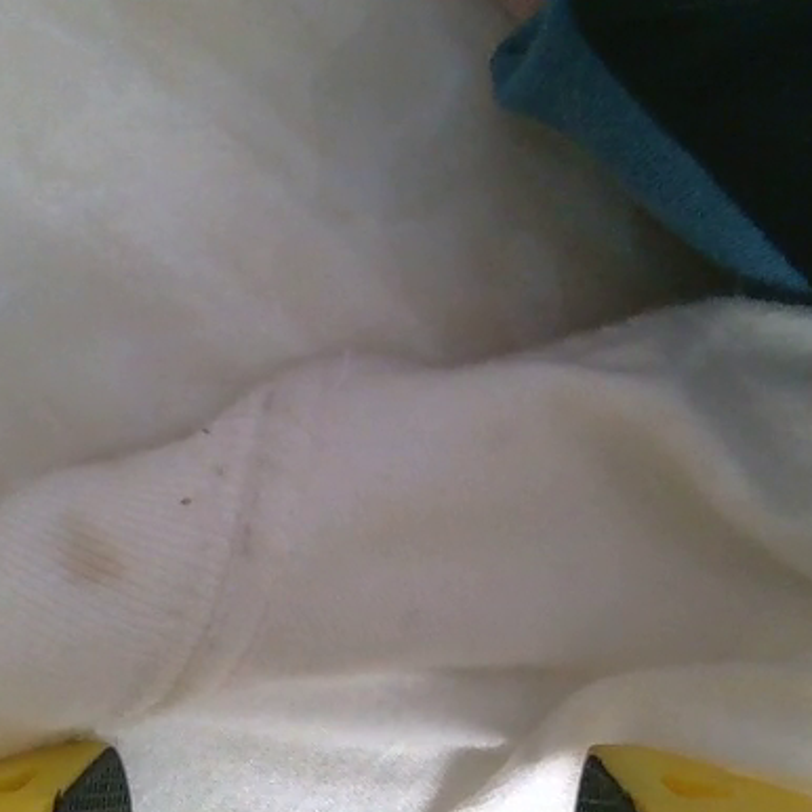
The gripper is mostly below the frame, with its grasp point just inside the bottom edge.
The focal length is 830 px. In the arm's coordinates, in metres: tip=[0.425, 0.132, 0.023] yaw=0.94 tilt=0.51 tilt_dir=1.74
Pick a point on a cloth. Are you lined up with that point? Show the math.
Cloth: at (356, 615)
Going straight down, the gripper lands at: (319, 750)
Error right in the picture ≈ 0.001 m
Error up in the picture ≈ 0.018 m
Picture right, in the arm's axes = (cos(yaw), sin(yaw)) = (cos(0.94), sin(0.94)) = (0.590, 0.808)
Picture up, in the arm's axes = (-sin(yaw), cos(yaw)) = (-0.808, 0.590)
Move = error right × picture right + error up × picture up = 0.001 × (0.590, 0.808) + 0.018 × (-0.808, 0.590) = (-0.014, 0.011) m
Goal = tip + move = (0.425, 0.132) + (-0.014, 0.011) = (0.411, 0.143) m
Length of the move = √((-0.014)² + 0.011²) = 0.018 m
Lined up (within 0.02 m)? 0.018 < 0.02, so yes
